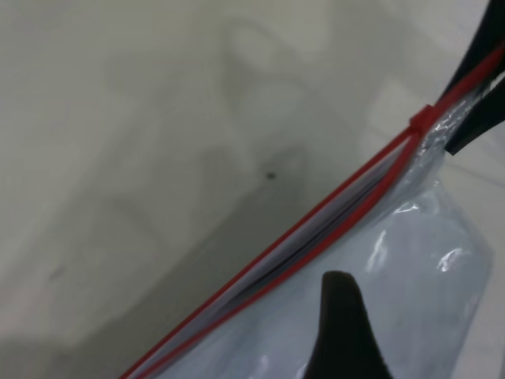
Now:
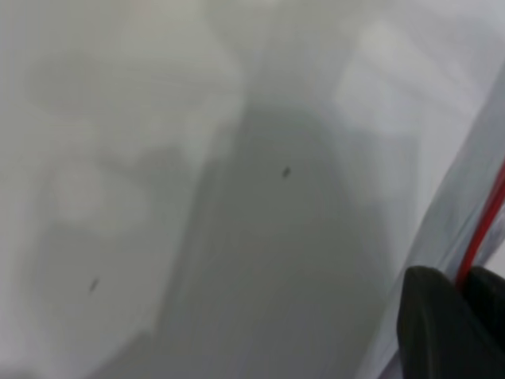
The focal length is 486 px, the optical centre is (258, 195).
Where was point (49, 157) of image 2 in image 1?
[22, 158]
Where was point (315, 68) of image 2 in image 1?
[303, 85]
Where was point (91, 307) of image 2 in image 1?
[45, 302]
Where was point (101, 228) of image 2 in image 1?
[64, 228]
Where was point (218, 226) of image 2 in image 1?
[182, 233]
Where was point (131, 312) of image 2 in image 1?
[84, 309]
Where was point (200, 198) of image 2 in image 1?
[167, 205]
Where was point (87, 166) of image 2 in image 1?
[57, 168]
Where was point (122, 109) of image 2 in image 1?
[99, 116]
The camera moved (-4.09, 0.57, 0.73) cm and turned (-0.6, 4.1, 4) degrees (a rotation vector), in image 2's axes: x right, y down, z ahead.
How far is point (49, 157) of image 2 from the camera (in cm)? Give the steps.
Match in image 1: (22, 158)
Lens distortion: small
Without the rotation = (22, 158) rotated by (0.6, -4.1, -4) degrees = (-25, 170)
Disparity in x = -25 − 49 = -74 px
Pixels from centre = -25 − 258 = -283 px
Depth = (focal length × move right − pixels from centre × move ahead) ÷ disparity = (486 × (-4.09) − (-283) × 0.73) ÷ (-74) = (-1987.74 − (-206.59)) ÷ (-74) = -1781.15 ÷ (-74) = 24.1 cm
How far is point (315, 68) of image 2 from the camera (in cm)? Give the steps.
Match in image 1: (303, 85)
Lens distortion: small
Without the rotation = (303, 85) rotated by (0.6, -4.1, -4) degrees = (260, 78)
Disparity in x = 260 − 315 = -55 px
Pixels from centre = 260 − 258 = 2 px
Depth = (focal length × move right − pixels from centre × move ahead) ÷ disparity = (486 × (-4.09) − 2 × 0.73) ÷ (-55) = (-1987.74 − 1.46) ÷ (-55) = -1989.2 ÷ (-55) = 36.2 cm
